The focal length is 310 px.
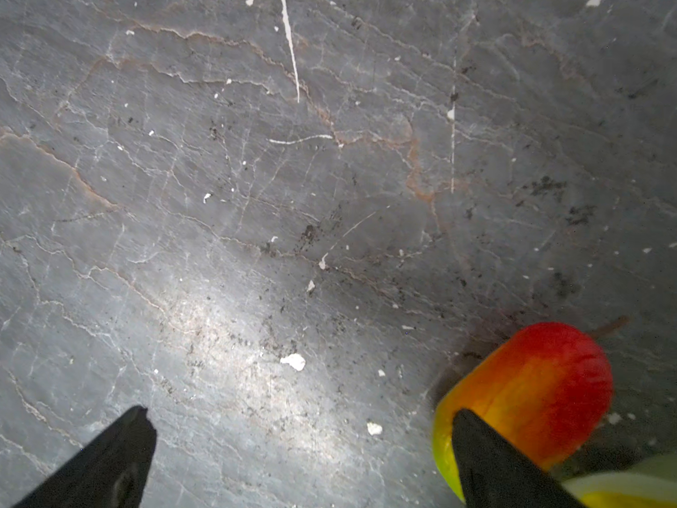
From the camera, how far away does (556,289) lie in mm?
160

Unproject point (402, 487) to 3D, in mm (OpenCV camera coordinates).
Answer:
(32, 112, 165)

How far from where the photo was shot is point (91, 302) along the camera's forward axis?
0.527ft

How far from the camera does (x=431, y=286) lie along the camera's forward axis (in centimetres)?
16.0

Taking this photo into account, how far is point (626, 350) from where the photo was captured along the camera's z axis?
162mm

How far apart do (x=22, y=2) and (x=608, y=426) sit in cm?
37.2

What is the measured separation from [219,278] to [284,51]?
0.12 meters

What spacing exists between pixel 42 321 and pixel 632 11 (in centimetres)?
33.5

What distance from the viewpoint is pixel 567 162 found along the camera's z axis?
15.7cm

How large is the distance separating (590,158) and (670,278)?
0.06 meters

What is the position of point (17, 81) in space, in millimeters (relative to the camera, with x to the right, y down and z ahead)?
(-184, -93, 154)

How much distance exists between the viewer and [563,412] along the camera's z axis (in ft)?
0.43

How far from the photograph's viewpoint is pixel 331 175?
15.7cm

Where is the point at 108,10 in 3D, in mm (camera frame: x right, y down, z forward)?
(-126, -125, 152)

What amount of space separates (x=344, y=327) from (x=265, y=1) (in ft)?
0.54

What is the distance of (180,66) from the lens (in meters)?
0.15

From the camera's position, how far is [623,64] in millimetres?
155

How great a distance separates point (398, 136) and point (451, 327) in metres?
0.09
